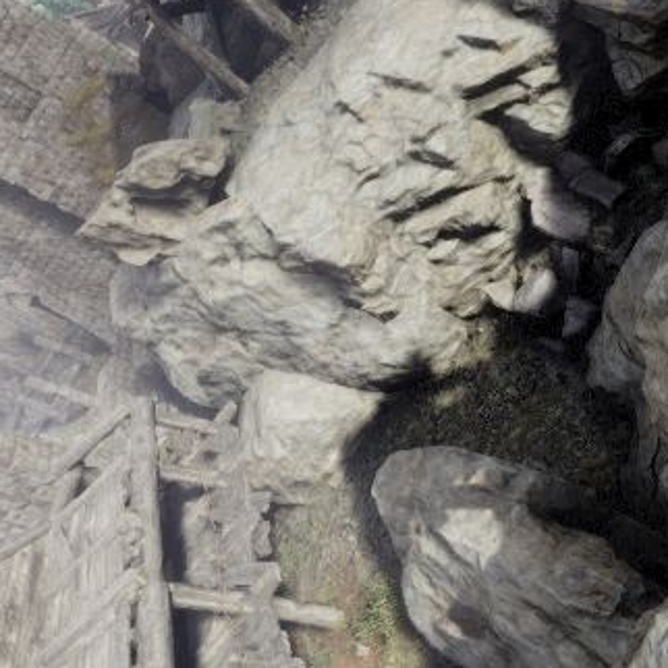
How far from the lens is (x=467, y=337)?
15.2 meters

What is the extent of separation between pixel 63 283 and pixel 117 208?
18.5 m

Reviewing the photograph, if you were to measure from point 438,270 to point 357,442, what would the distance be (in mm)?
4923

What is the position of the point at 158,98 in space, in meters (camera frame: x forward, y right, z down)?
(30.51, -7.36, -10.31)

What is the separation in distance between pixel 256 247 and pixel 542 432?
25.3 ft

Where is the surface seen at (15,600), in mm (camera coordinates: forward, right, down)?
(14778, -6222, 5348)

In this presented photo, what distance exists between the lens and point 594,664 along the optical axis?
25.4ft

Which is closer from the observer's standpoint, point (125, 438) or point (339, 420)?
point (339, 420)

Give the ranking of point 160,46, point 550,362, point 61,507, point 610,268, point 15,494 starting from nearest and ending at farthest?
point 610,268, point 550,362, point 61,507, point 15,494, point 160,46

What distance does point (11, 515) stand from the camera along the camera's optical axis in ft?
78.0

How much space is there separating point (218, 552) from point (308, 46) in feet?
39.6

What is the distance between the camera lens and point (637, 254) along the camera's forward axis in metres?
9.71

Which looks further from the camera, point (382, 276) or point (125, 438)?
point (125, 438)

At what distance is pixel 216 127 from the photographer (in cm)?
1893

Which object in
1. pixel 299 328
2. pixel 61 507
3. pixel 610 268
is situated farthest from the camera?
pixel 61 507

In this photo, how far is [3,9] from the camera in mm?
26490

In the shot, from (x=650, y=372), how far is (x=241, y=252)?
39.1 ft

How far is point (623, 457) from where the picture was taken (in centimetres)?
1073

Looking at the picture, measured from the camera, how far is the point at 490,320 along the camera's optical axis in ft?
48.4

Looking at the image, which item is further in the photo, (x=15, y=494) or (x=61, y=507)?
(x=15, y=494)

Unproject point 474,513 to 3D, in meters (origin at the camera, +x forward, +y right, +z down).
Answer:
(9.58, 2.09, 2.63)

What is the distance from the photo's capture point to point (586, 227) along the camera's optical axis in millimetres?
11982

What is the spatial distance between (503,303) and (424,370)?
2526mm
